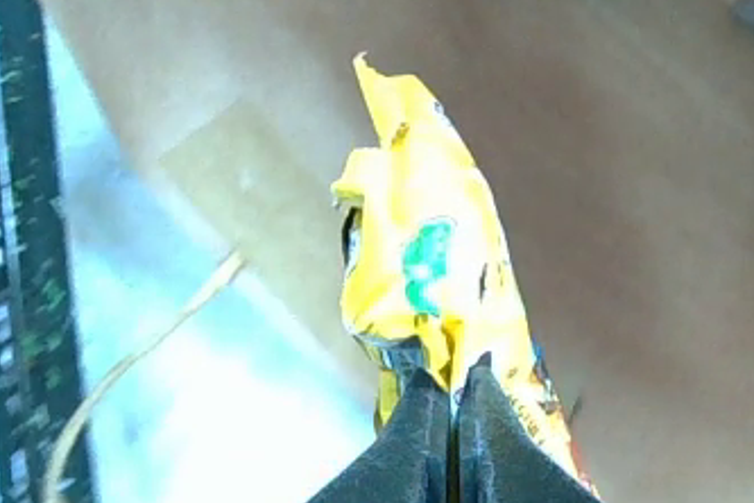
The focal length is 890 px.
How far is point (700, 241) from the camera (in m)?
0.377
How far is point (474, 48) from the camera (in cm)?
37.2
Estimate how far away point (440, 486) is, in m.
0.099
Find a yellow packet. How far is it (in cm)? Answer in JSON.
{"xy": [429, 295], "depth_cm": 13.4}
